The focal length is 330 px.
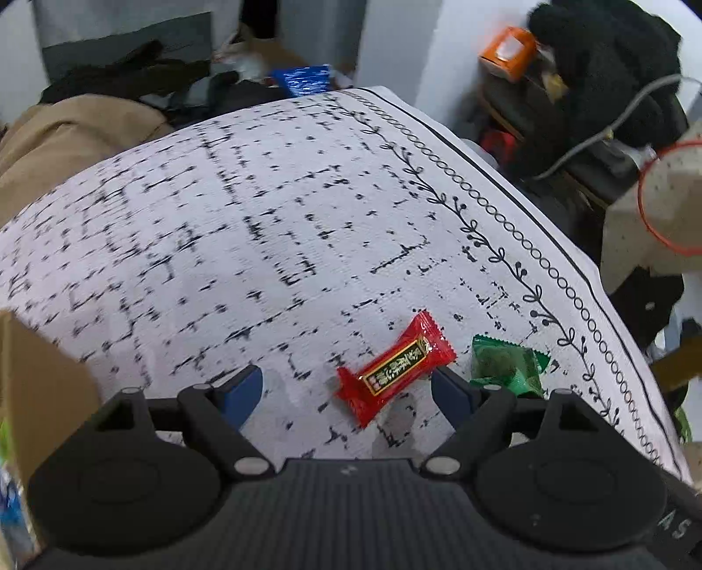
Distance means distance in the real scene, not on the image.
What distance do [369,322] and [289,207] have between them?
10.9cm

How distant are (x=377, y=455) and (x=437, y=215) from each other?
183mm

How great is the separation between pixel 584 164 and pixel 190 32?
5.596 ft

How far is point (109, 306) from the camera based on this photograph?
182 mm

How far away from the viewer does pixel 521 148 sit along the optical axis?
20.97 inches

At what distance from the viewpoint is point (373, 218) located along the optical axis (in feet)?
0.79

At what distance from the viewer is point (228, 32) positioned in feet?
3.96

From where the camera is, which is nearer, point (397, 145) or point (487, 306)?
point (487, 306)

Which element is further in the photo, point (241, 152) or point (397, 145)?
point (397, 145)

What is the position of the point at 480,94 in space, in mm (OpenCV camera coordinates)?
(299, -440, 589)

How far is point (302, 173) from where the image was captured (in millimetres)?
256

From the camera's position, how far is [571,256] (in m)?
0.24

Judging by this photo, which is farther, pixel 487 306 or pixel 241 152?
pixel 241 152

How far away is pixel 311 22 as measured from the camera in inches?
35.09

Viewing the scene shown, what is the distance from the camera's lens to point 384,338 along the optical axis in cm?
19.4

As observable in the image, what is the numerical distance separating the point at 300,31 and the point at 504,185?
1.21 metres

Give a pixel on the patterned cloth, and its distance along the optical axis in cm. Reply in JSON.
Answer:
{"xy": [263, 228], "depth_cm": 22.6}

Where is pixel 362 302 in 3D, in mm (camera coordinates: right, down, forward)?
(10, 7, 205)
